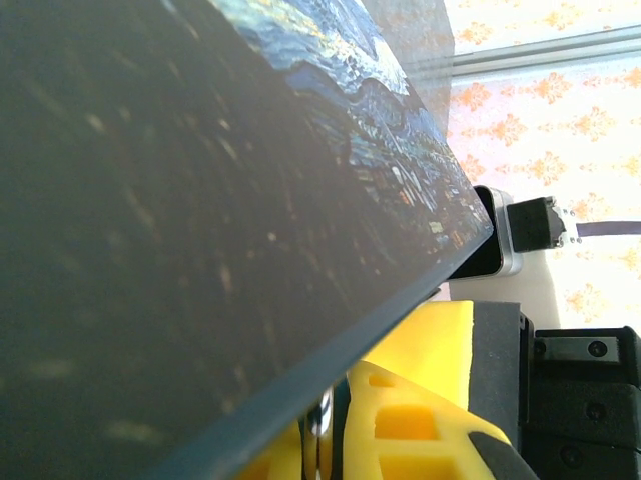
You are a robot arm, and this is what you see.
If I'm looking through this camera, how far away is the spot at (x=522, y=52)? Tell me briefly. -> The camera is 67.0 centimetres from the spot at (x=522, y=52).
How far is the spot at (x=408, y=413) from where the picture was taken? Tell me briefly. -> Around 7.1 centimetres.
How far does the camera sit from the padlock seen at (x=324, y=413)? Tell me briefly. -> It's 6.3 centimetres away.
In this image, is the spot at (x=484, y=425) over 2.8 centimetres away from the camera? -> yes
How far does the spot at (x=428, y=400) lie from the point of view of this shot? Tell me briefly. -> About 7.3 centimetres.
For this image, determine the depth of the spot at (x=405, y=410). Tell me briefly. -> About 7.1 centimetres.
Need the closer of the spot at (x=340, y=197) and the spot at (x=522, y=315) to the camera. Tell me briefly. -> It's the spot at (x=340, y=197).
